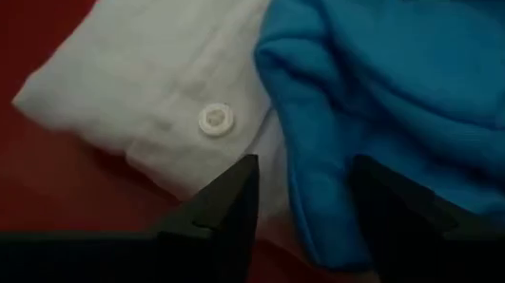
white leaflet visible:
No.
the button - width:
13 millimetres.
